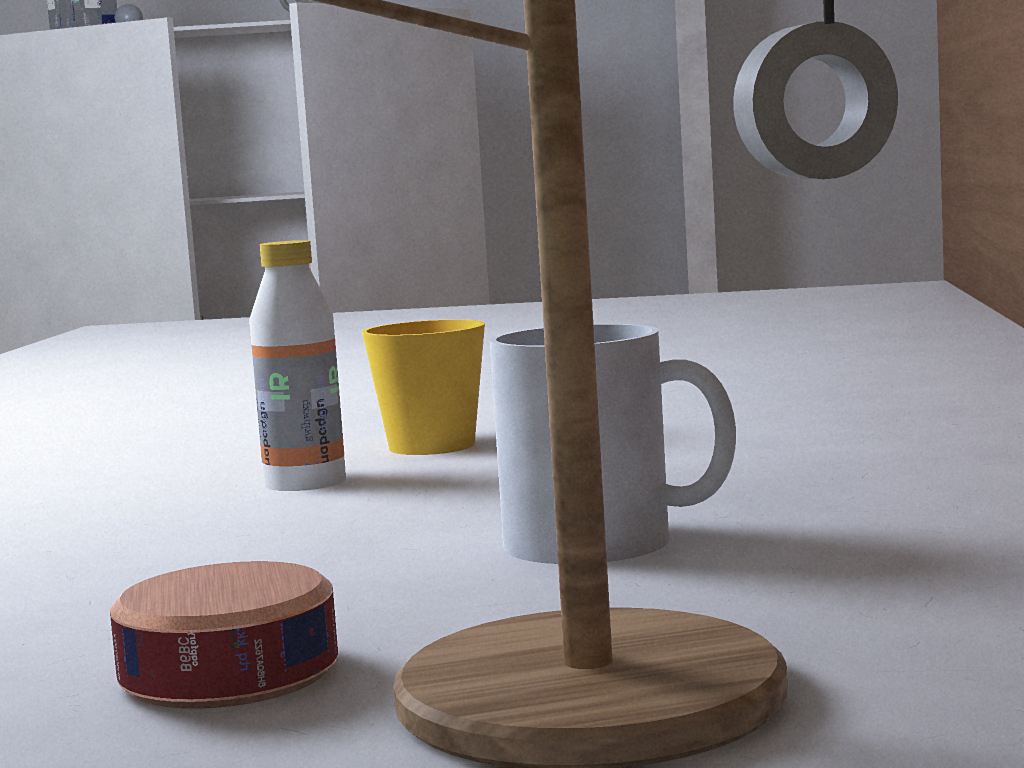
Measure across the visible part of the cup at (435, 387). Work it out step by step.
Real size ≈ 6.7 cm
Edge pixels: (375, 390), (479, 385)
Size in the image = √((479 - 375)² + (390 - 385)²) = 104 px
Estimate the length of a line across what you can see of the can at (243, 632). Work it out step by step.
Real size ≈ 8.3 cm
Edge pixels: (113, 646), (335, 623)
Size in the image = √((335 - 113)² + (646 - 623)²) = 223 px
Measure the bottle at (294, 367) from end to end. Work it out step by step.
Real size ≈ 14.7 cm
Edge pixels: (284, 241), (305, 489)
Size in the image = √((305 - 284)² + (489 - 241)²) = 249 px
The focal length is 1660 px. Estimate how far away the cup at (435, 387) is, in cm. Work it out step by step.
Distance from the camera = focal length · real size / size in the image = 1660 · 6.7 / 104 = 106.9 cm
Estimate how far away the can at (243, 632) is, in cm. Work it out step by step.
Distance from the camera = focal length · real size / size in the image = 1660 · 8.3 / 223 = 61.8 cm
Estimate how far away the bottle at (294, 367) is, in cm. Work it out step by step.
Distance from the camera = focal length · real size / size in the image = 1660 · 14.7 / 249 = 98.0 cm
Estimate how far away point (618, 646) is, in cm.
60.4
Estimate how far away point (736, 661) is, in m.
0.579
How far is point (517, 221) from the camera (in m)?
3.417
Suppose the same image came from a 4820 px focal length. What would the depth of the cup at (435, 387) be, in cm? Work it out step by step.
Distance from the camera = focal length · real size / size in the image = 4820 · 6.7 / 104 = 310.5 cm
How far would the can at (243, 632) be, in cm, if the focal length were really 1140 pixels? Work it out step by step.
Distance from the camera = focal length · real size / size in the image = 1140 · 8.3 / 223 = 42.4 cm
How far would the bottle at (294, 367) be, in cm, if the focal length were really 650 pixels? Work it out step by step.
Distance from the camera = focal length · real size / size in the image = 650 · 14.7 / 249 = 38.4 cm
